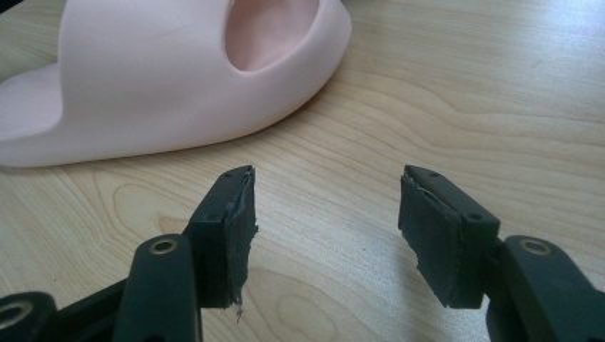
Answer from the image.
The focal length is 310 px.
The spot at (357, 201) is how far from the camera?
about 5.5 inches
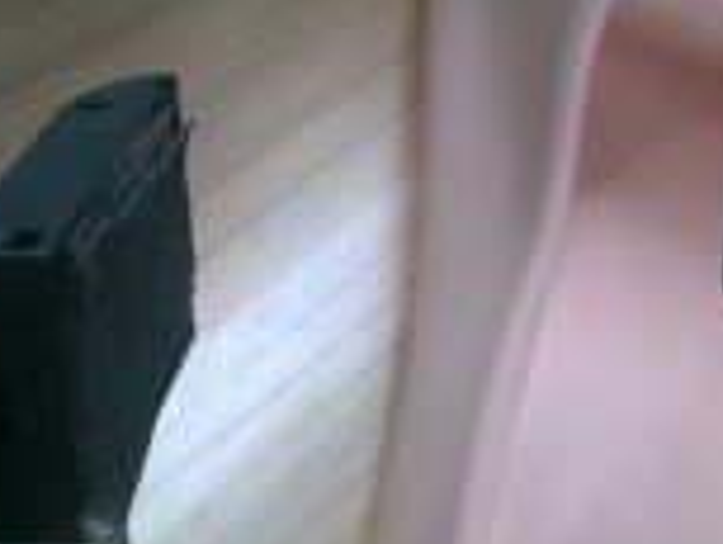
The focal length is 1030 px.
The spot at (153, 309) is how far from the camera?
about 3.8 inches
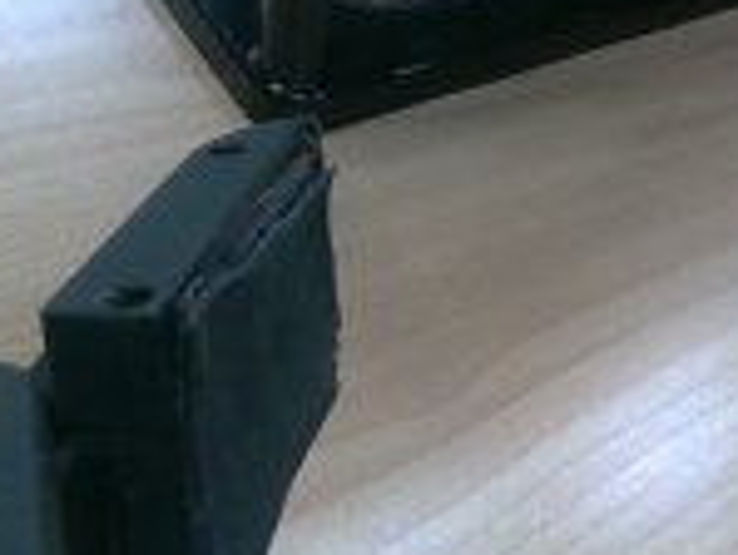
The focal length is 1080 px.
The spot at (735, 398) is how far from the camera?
about 9.4 inches
